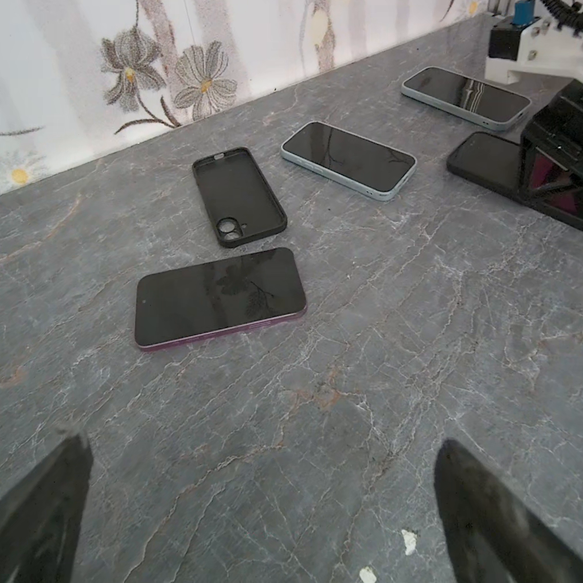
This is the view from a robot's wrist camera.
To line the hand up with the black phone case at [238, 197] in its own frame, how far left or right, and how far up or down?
It's 20mm left and 70mm down in the gripper's frame.
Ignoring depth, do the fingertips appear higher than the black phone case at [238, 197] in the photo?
No.
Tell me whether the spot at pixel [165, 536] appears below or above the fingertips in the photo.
The spot at pixel [165, 536] appears below the fingertips in the photo.
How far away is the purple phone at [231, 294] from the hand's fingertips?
roughly 243mm
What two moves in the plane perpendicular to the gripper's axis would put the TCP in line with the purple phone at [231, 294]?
The sideways and vertical offset from the gripper's axis to the purple phone at [231, 294] is 22mm left and 107mm down.
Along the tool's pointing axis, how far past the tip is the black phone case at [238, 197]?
Estimated 341mm.
